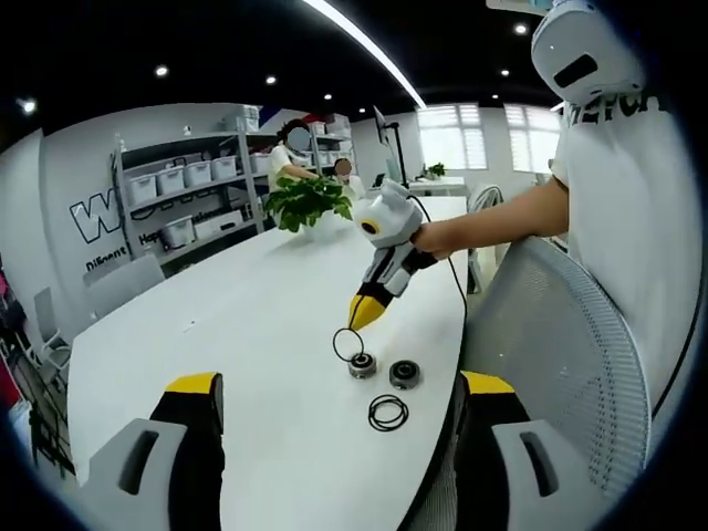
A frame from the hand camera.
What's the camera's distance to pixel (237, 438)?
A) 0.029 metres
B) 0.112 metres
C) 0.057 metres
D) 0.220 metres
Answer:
D) 0.220 metres
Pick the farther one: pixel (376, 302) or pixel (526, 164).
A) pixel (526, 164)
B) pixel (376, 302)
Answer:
A) pixel (526, 164)
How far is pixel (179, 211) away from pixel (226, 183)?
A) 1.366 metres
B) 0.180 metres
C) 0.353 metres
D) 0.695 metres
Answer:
D) 0.695 metres
